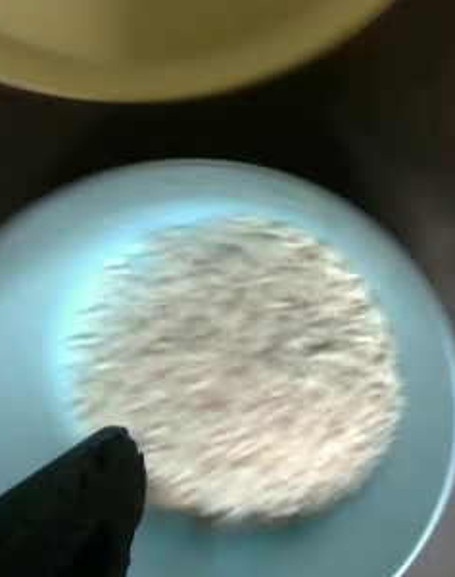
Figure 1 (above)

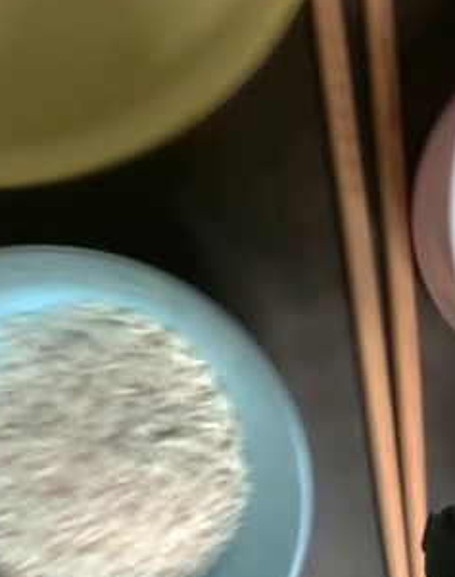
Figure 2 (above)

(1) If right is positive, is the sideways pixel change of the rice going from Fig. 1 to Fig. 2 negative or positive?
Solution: Negative.
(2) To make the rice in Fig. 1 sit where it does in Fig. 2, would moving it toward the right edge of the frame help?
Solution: No.
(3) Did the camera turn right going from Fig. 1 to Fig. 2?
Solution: Yes.
